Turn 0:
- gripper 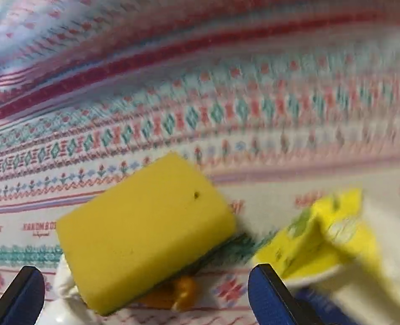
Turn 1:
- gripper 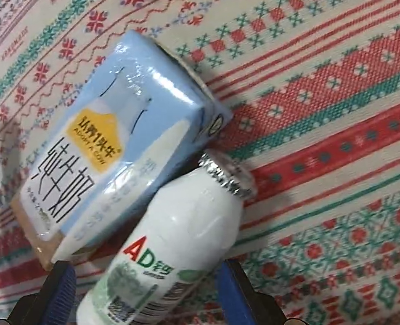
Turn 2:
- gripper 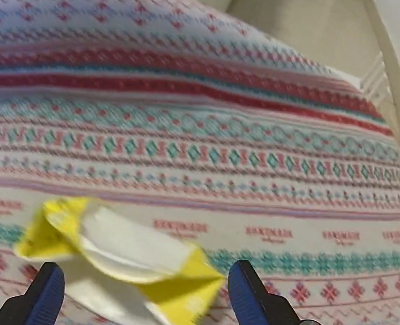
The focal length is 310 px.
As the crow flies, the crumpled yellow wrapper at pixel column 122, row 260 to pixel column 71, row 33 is 18cm.
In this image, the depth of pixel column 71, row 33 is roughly 23cm.
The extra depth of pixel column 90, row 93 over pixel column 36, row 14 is 7cm.
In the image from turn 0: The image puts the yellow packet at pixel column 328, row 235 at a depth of 12cm.
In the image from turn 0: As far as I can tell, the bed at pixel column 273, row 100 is 21cm from the camera.
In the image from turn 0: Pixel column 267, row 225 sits 18cm from the camera.
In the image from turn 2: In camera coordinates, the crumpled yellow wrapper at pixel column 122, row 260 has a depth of 15cm.
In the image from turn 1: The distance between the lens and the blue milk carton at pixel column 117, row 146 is 13cm.
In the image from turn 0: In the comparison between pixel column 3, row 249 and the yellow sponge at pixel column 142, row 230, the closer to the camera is the yellow sponge at pixel column 142, row 230.
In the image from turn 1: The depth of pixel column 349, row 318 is 12cm.
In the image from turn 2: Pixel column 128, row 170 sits 25cm from the camera.
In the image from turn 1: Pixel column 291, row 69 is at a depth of 13cm.
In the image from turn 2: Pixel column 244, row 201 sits 25cm from the camera.
